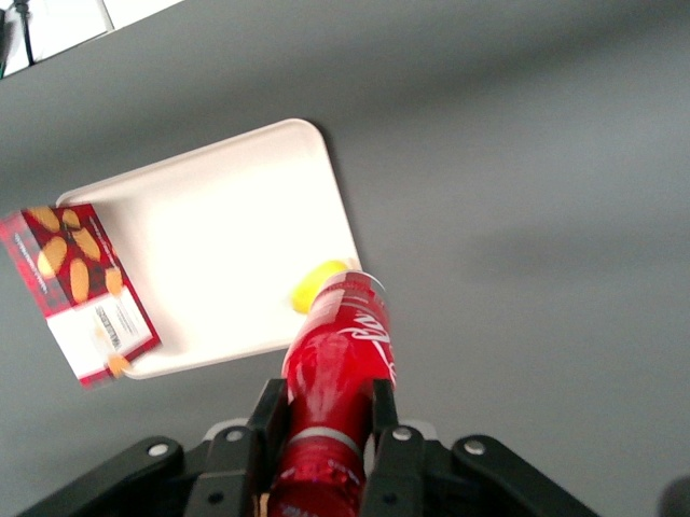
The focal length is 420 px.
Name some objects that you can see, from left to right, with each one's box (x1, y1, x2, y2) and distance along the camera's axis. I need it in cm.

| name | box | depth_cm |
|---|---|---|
| red snack box | [0, 204, 160, 387] | 46.3 |
| white tray | [57, 120, 359, 379] | 51.7 |
| yellow object | [291, 260, 350, 313] | 47.8 |

